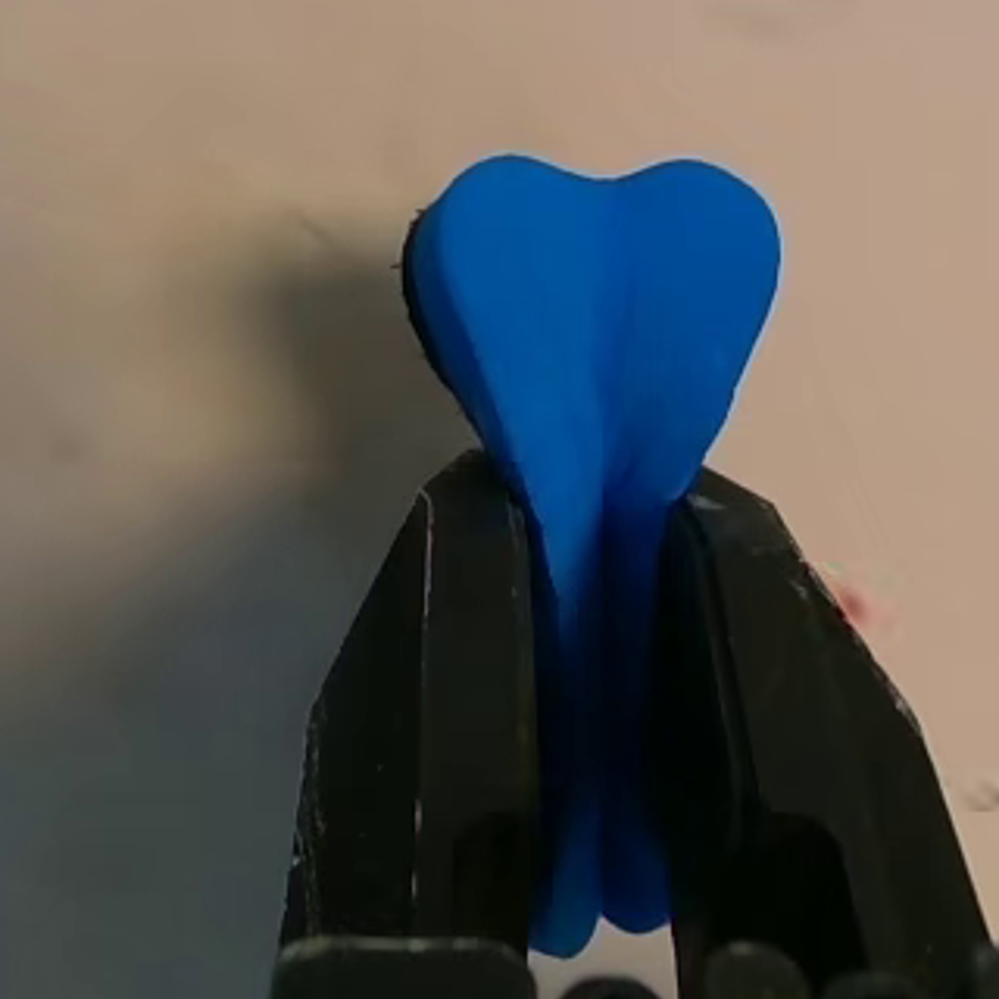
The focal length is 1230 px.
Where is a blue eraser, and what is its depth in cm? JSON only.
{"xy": [588, 310], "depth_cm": 10.8}
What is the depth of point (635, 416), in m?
0.108
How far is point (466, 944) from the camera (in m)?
0.064
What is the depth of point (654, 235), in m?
0.111
